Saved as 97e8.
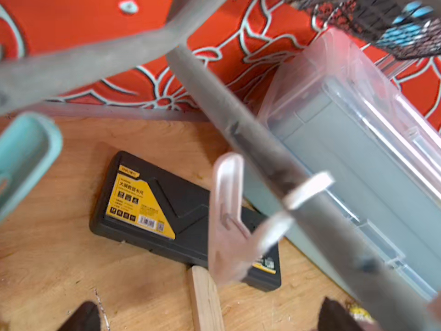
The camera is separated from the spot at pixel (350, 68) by 372 millimeters.
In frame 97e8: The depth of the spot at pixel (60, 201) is 306 millimeters.
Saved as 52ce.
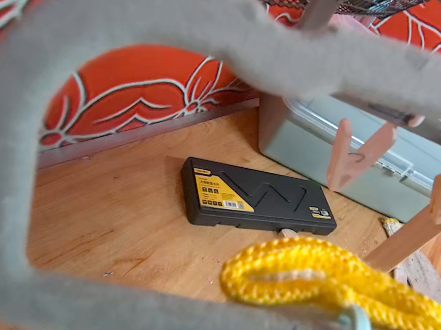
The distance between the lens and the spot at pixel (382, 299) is 83 millimeters.
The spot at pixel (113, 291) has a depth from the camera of 76 millimeters.
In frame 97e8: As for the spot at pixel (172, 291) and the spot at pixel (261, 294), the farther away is the spot at pixel (261, 294).
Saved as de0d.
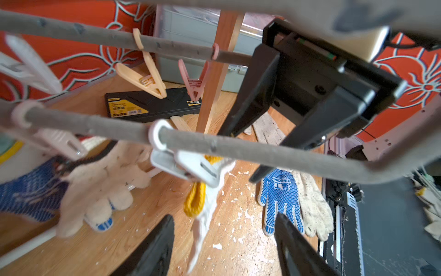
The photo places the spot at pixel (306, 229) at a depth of 395 millimeters.
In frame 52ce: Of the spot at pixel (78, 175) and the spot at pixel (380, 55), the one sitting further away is the spot at pixel (78, 175).
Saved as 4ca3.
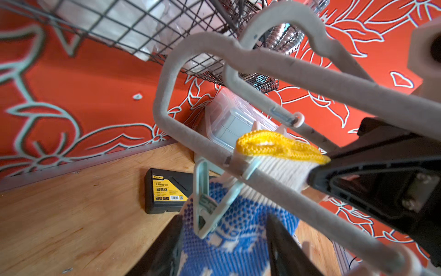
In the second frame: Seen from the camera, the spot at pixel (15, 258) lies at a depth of 73 millimeters.
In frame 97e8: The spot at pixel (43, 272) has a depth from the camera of 271 millimeters.
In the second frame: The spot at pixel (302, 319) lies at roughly 76 millimeters from the camera.
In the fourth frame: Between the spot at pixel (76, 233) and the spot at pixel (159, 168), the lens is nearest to the spot at pixel (76, 233).
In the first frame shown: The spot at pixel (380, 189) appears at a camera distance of 385 millimeters.
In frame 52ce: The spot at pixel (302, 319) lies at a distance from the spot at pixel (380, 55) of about 55 millimeters.
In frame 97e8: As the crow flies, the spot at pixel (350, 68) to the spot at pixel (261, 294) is 287 millimeters.
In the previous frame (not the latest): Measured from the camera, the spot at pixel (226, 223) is 346 millimeters away.
